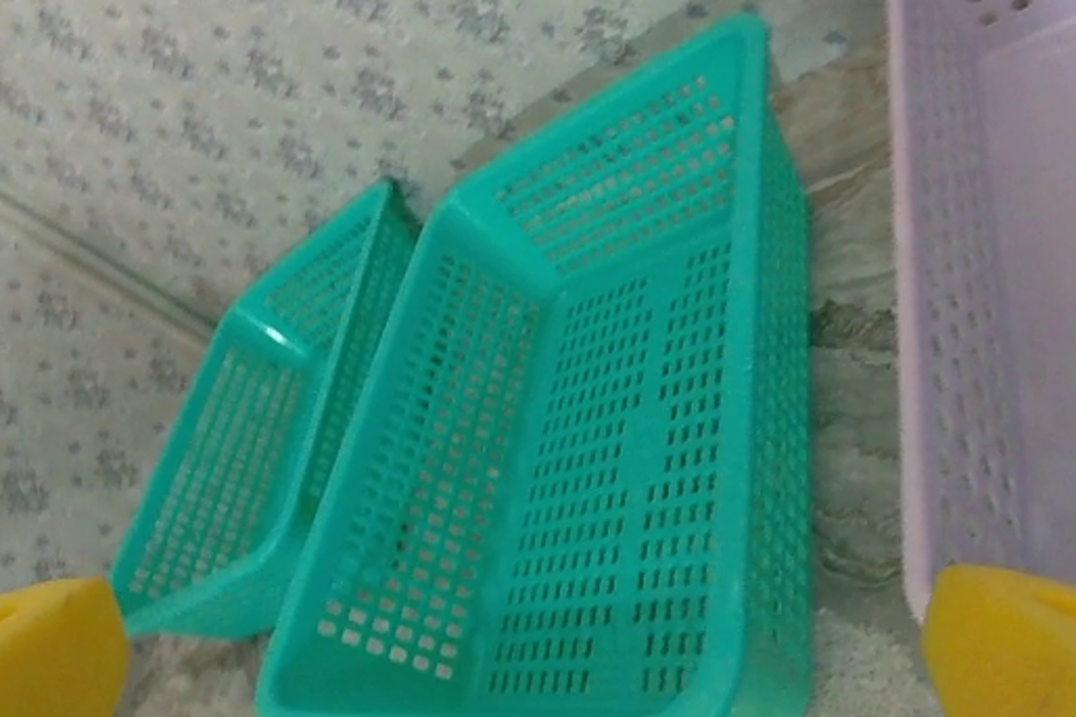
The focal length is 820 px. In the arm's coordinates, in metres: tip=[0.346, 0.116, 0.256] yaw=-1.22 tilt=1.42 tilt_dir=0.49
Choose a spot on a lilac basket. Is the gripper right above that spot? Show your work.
Lilac basket: at (1058, 283)
Spot straight below the gripper: below the image
Gap right in the image ≈ 0.085 m
Gap up in the image ≈ 0.206 m
Image right, in the arm's axes = (cos(yaw), sin(yaw)) = (cos(-1.22), sin(-1.22)) = (0.344, -0.939)
Image up, in the arm's axes = (-sin(yaw), cos(yaw)) = (0.939, 0.344)
Move = gap right × image right + gap up × image up = 0.085 × (0.344, -0.939) + 0.206 × (0.939, 0.344) = (0.223, -0.009) m
New position = tip + move = (0.346, 0.116) + (0.223, -0.009) = (0.569, 0.107) m
Length of the move = √(0.223² + (-0.009)²) = 0.223 m
Lined up (within 0.02 m)? 0.223 ≥ 0.02, so no
